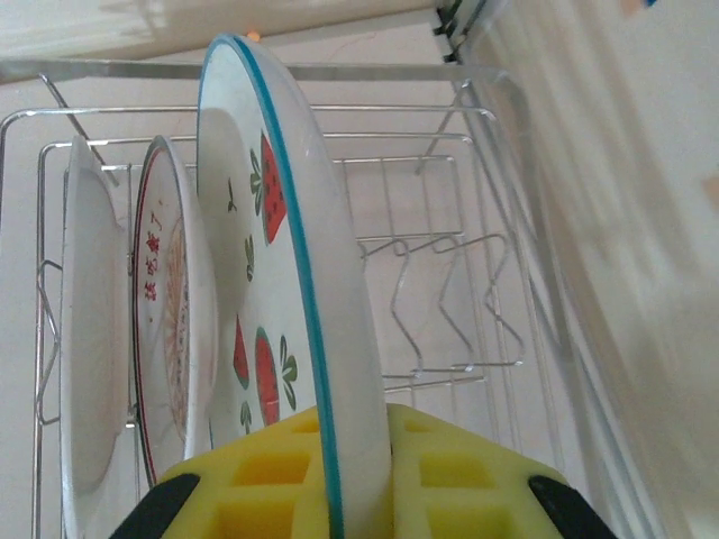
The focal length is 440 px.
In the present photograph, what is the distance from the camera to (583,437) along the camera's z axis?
1.148 ft

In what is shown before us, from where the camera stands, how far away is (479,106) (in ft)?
1.337

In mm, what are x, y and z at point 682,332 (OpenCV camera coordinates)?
(241, 47, 324)

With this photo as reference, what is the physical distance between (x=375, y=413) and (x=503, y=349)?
0.309 metres

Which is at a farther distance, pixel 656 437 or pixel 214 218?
pixel 656 437

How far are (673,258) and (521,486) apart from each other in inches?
12.85

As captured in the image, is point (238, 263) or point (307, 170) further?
point (238, 263)

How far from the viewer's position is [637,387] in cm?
37.6

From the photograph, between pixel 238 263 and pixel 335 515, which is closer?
pixel 335 515

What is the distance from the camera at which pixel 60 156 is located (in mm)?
317

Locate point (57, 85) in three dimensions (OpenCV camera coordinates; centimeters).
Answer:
(-22.4, -13.7, 32.6)

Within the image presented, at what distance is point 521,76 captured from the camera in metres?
0.399

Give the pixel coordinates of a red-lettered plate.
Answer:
[169, 292]

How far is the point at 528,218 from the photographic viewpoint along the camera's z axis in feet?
1.265

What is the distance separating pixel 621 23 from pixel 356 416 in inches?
13.85

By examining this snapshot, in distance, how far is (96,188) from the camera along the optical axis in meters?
0.173

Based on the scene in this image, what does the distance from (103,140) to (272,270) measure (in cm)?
24.9

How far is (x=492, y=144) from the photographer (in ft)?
1.294
